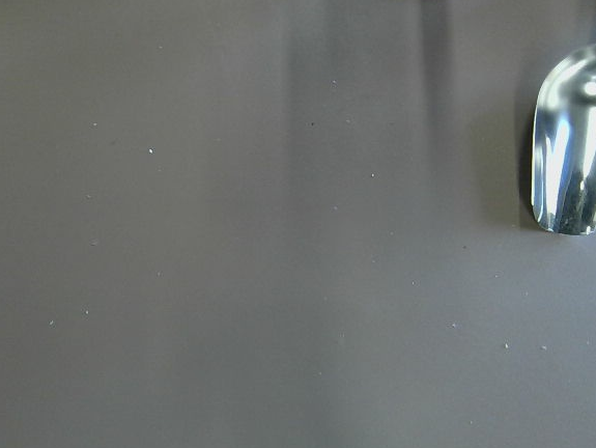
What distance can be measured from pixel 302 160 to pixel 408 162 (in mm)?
92

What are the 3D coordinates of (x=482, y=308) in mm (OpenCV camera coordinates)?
(149, 68, 391)

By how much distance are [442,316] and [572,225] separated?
0.12m

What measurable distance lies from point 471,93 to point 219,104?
0.732 ft

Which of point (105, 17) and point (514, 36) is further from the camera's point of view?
point (105, 17)

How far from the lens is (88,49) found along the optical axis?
45.5 cm

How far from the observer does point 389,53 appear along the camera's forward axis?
0.43 meters

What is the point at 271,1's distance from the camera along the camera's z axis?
1.469 ft

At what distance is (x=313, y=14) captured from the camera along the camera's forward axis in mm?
442

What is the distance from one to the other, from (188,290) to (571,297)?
1.030ft

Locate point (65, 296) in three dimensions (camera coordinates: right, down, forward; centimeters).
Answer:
(-20.5, 6.3, 41.9)

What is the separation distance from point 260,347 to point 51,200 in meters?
0.23

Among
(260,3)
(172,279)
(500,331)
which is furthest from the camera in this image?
(260,3)

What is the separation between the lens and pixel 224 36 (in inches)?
17.56

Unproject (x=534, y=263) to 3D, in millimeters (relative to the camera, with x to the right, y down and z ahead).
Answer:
(192, 32, 393)

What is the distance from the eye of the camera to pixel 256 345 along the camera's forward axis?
40.0cm

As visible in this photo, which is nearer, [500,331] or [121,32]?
[500,331]

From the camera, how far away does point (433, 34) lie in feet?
1.41

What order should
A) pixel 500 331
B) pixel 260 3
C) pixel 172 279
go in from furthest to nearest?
pixel 260 3 > pixel 172 279 > pixel 500 331

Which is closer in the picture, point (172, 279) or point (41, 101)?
point (172, 279)

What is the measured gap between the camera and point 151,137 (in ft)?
1.43

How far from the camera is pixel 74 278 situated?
0.42 metres

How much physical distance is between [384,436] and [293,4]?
385mm
